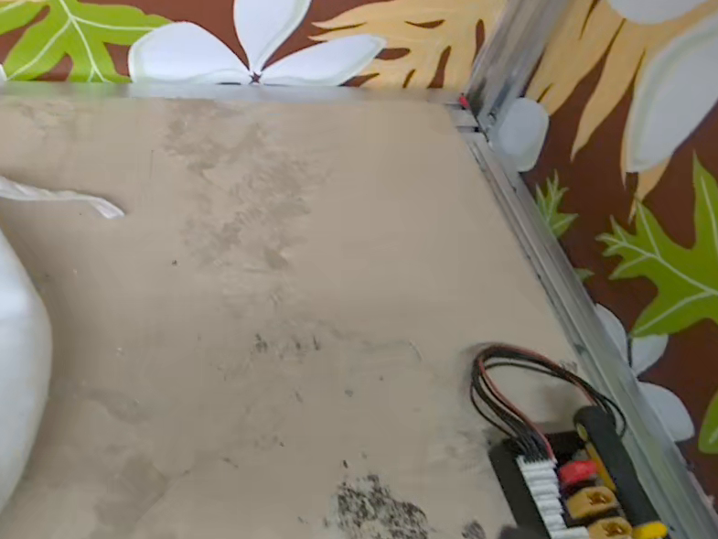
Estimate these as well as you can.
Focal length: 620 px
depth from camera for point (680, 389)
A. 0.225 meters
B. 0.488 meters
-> B.
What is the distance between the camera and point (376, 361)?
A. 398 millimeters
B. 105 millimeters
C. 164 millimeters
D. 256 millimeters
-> A.
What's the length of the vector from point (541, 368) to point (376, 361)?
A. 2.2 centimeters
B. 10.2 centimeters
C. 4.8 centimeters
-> B.
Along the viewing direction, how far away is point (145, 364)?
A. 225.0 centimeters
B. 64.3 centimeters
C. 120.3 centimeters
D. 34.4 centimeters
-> D.
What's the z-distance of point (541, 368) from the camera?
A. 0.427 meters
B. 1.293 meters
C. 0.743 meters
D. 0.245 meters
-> A.
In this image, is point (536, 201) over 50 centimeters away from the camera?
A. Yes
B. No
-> A.
